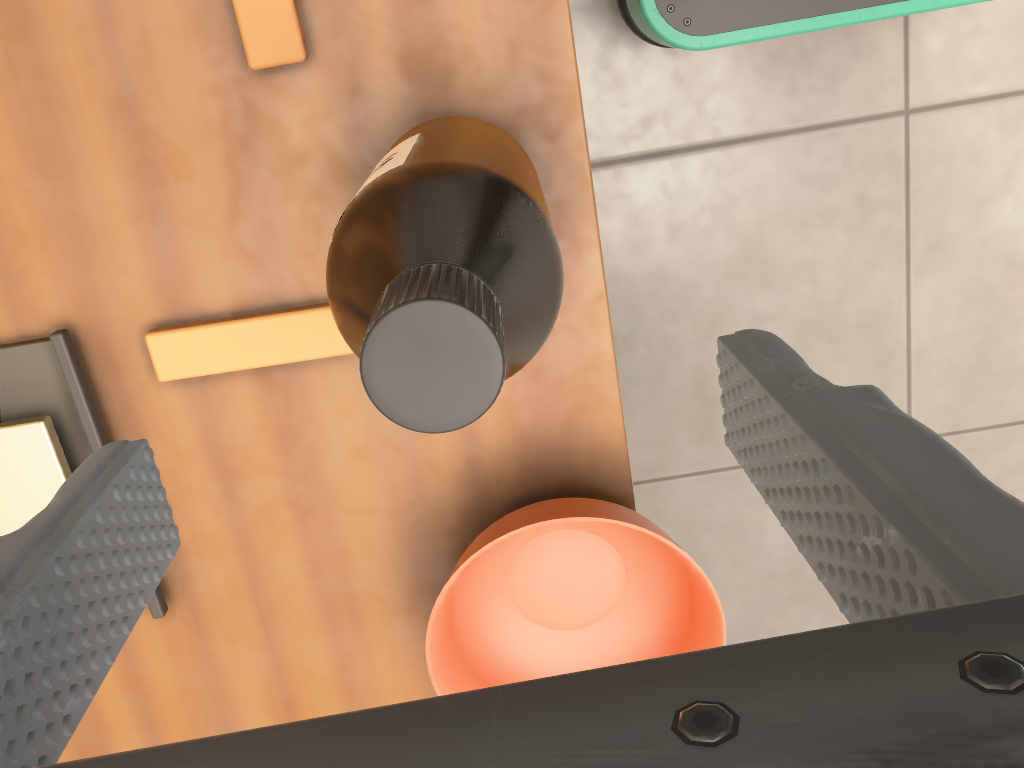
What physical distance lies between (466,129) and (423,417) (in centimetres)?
20.4

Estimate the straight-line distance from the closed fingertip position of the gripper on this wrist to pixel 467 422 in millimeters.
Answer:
90

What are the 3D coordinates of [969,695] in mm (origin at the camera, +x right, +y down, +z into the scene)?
(31, 21, 64)

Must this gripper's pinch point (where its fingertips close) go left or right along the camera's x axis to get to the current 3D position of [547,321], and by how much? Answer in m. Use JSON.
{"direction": "right", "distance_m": 0.027}

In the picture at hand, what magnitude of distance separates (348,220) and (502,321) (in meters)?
0.079

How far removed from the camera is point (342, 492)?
57.4cm

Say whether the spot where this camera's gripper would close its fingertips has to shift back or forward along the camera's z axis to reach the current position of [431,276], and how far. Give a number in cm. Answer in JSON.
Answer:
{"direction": "forward", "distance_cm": 9.6}

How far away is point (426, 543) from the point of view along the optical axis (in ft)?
1.930

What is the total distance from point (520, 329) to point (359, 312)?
0.055 m

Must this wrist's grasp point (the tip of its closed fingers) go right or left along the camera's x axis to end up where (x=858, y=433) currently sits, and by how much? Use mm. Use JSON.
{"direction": "right", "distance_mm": 61}

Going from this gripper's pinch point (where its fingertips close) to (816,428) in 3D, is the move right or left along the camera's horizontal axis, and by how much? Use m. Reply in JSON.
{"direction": "right", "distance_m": 0.057}

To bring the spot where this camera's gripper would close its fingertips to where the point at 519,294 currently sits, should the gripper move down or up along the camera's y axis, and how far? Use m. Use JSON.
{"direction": "up", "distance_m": 0.042}

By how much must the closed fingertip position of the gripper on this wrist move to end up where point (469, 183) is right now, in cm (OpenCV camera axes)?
(-0.1, -8.1, 14.2)

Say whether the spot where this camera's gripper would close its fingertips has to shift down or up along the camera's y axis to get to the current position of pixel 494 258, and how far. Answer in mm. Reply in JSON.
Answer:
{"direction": "up", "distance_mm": 53}

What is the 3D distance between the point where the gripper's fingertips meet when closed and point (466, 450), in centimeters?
38.2

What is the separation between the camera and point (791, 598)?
156.5cm

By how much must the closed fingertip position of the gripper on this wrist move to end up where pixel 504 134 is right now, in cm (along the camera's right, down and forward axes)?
(1.0, -13.8, 28.9)

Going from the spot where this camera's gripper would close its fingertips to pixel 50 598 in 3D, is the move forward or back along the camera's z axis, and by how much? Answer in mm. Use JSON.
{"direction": "back", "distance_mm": 49}

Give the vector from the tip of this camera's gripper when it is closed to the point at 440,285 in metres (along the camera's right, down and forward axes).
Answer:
(-0.007, -0.040, 0.088)

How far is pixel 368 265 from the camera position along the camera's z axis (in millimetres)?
315
